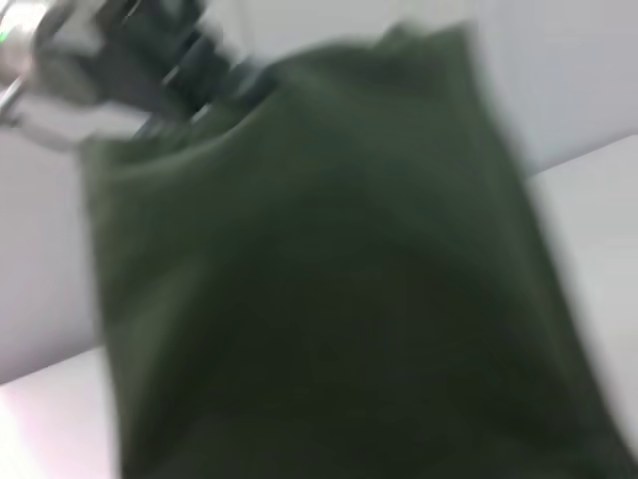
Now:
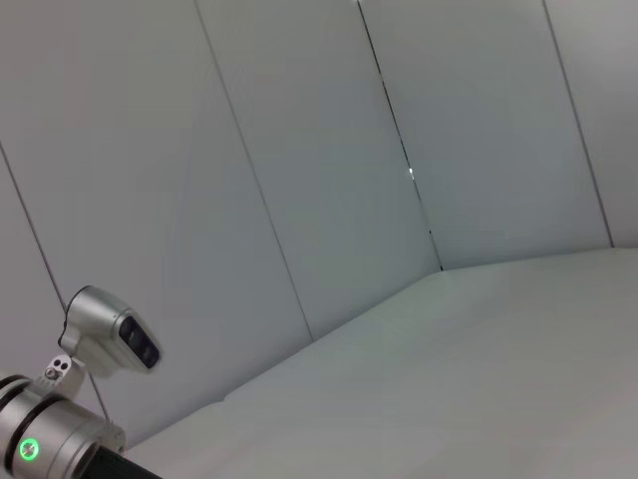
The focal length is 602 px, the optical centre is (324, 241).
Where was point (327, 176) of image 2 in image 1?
out of view
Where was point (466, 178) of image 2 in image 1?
out of view
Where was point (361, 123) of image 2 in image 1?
out of view
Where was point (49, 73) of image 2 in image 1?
out of view
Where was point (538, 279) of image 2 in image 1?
out of view
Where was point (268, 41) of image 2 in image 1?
out of view
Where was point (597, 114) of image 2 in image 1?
out of view
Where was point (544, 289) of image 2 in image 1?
out of view
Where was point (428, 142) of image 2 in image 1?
out of view
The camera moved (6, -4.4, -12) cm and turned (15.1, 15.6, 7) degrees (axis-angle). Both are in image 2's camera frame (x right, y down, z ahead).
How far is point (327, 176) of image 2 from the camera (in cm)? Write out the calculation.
In image 1: out of view, so can't triangulate
Depth by eye ≈ 118.0 cm
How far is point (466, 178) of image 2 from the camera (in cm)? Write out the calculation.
In image 1: out of view, so can't triangulate
Depth by eye ≈ 120.3 cm
